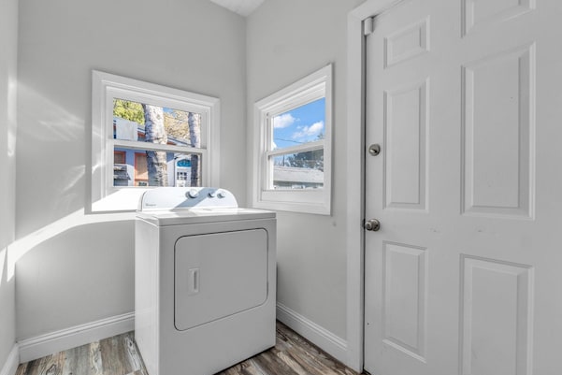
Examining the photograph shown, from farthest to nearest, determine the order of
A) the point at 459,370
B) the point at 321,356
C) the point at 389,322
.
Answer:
1. the point at 321,356
2. the point at 389,322
3. the point at 459,370

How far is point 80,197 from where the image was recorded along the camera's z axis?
181 centimetres

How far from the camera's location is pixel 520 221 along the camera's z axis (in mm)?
1014

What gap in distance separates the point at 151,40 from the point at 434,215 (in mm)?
2309

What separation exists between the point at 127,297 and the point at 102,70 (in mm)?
1656

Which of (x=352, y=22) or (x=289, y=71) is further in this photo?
(x=289, y=71)

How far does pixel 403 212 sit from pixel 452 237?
24 centimetres

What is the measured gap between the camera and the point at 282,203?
2.18 metres

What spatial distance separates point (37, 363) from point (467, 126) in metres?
2.67

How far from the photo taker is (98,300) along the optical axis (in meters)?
1.85

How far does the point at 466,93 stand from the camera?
1.17 metres

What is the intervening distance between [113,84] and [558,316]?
8.82ft

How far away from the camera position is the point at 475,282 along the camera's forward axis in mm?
1127

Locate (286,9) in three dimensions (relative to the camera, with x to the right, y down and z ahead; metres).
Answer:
(0.04, -1.39, 2.13)

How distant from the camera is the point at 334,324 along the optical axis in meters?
1.71

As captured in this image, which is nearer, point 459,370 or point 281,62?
point 459,370

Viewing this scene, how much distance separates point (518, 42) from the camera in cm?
103

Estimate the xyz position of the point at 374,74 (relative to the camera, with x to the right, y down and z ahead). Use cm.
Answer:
(52, -63, 152)

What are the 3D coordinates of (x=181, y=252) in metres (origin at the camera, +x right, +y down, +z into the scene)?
(-0.52, 0.34, 1.39)

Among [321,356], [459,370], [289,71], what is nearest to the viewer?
[459,370]

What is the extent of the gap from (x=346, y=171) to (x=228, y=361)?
1.34 metres

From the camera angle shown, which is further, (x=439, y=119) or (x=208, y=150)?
(x=208, y=150)

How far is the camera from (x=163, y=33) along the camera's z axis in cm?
216
